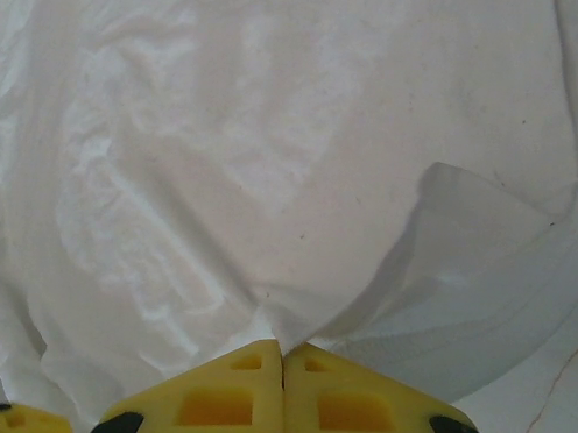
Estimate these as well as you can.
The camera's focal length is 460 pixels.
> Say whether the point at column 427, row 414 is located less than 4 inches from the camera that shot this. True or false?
True.
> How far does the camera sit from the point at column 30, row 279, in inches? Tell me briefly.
Looks like 18.1 inches.
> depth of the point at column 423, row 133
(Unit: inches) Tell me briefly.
9.0 inches or so.
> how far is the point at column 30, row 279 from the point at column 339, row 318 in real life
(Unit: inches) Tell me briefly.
Looks like 14.1 inches.
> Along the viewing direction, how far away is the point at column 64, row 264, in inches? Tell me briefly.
Approximately 16.6 inches.
